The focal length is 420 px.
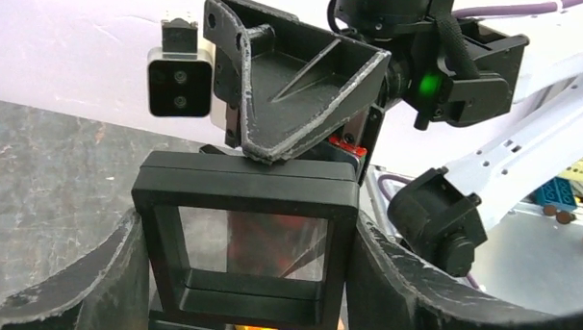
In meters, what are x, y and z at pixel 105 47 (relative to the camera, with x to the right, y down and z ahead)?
(-0.293, -0.185, 0.633)

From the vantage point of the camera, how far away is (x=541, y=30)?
31.7 cm

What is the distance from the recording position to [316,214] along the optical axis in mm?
121

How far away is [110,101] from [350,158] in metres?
0.582

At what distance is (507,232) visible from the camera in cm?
68.0

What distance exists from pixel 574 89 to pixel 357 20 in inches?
11.04

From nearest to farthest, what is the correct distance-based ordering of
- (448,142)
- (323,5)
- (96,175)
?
(96,175) → (323,5) → (448,142)

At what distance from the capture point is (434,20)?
268mm

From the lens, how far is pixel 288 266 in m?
0.150

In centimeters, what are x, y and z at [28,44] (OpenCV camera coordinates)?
(-41.6, -19.0, 62.6)

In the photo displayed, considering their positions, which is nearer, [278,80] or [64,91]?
[278,80]

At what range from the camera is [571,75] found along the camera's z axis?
343 mm

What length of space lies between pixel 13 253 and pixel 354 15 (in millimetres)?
388

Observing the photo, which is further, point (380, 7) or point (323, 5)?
point (323, 5)

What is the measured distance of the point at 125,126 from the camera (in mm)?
660

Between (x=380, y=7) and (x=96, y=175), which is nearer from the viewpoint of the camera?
(x=380, y=7)

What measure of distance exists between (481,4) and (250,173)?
0.618 meters

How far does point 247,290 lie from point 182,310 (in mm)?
24

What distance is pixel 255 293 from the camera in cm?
15.2

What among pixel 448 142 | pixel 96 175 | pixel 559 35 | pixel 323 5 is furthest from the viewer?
pixel 448 142

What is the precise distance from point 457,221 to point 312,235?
294 mm

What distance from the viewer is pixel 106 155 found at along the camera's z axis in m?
0.579

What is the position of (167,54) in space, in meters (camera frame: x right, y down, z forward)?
(-0.078, -0.070, 0.258)
